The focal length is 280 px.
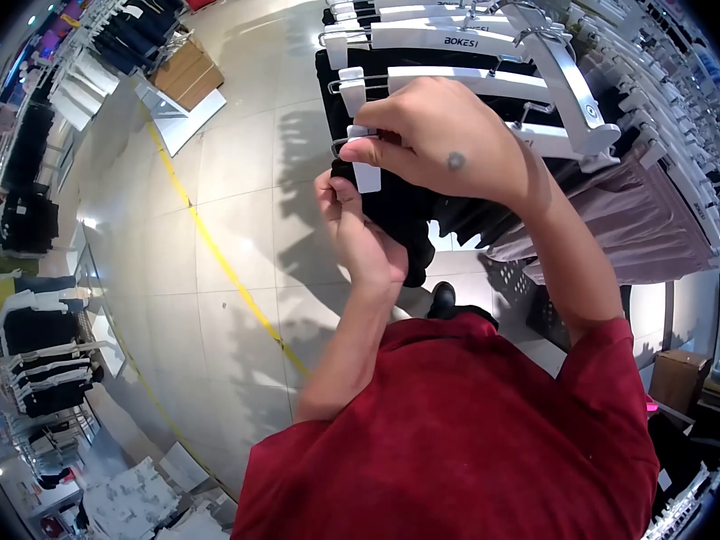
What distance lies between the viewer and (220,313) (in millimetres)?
1588

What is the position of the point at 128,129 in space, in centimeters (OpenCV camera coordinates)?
(-232.3, -145.0, 175.9)

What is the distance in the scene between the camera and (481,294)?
1.385 m

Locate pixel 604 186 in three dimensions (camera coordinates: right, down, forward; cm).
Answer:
(44.4, -15.4, 33.5)

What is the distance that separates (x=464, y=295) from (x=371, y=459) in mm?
1326

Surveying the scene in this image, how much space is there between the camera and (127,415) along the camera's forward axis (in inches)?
61.02

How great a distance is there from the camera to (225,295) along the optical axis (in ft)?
5.249

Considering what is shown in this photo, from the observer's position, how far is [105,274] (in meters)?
1.872

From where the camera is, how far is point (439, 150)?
14.7 cm

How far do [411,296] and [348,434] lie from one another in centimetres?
119.6

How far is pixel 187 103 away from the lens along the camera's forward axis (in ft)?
5.025

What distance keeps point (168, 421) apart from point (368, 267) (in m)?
2.412

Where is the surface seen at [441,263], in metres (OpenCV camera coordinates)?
(0.437, -0.034, 1.432)

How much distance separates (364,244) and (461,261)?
1279mm

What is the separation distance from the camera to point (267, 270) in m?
1.559

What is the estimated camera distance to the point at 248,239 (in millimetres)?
1584
